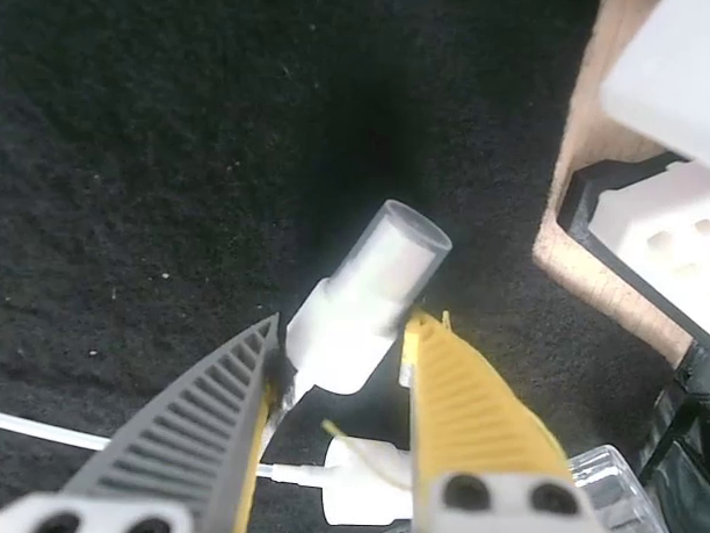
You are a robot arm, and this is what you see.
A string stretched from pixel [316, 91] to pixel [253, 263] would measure 1.7 inches.
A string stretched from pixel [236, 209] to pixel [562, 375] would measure 4.0 inches.
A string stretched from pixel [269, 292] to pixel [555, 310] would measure 3.0 inches.
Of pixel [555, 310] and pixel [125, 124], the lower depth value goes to pixel [125, 124].
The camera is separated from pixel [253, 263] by 5.1 inches.
